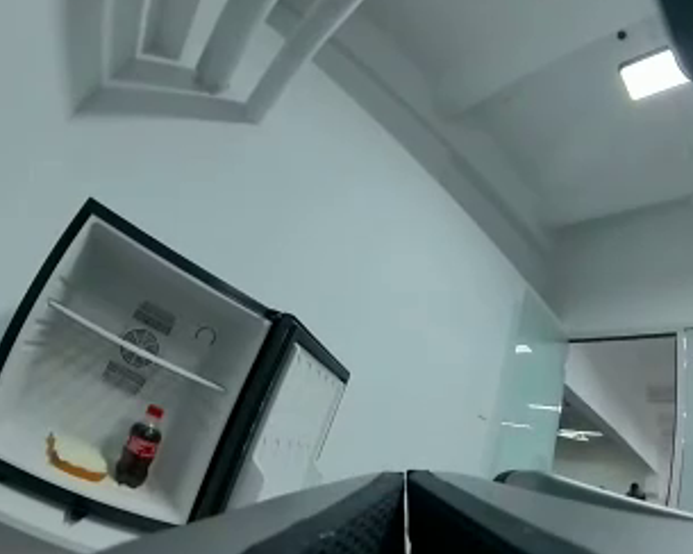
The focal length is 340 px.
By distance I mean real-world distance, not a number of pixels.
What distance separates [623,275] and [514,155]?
1323 millimetres

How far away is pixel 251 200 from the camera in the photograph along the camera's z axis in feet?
4.052

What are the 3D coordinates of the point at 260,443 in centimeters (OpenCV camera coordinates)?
(-16.7, 30.9, 59.7)

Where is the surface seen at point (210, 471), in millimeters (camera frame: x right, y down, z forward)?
(-248, 336, 540)

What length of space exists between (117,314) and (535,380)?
2357mm

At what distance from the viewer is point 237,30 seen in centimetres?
97.2

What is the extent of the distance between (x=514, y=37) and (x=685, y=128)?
1331 mm

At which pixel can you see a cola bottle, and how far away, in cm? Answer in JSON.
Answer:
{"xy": [139, 448], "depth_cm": 54.3}

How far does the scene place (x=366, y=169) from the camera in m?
1.603

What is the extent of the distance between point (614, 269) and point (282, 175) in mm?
2621

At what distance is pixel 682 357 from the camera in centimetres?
162.4

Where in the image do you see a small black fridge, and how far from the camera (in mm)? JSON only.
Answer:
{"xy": [130, 368], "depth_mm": 678}

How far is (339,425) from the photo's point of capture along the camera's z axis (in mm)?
1227

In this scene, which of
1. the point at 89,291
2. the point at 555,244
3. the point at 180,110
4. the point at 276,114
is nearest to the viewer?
the point at 89,291

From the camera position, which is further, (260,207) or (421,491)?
(260,207)

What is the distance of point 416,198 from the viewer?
176.9cm

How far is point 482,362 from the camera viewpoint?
1797mm

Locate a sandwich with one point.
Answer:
(76, 455)

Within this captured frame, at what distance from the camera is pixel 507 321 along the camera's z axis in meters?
2.018

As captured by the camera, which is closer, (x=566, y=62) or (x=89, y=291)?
(x=89, y=291)
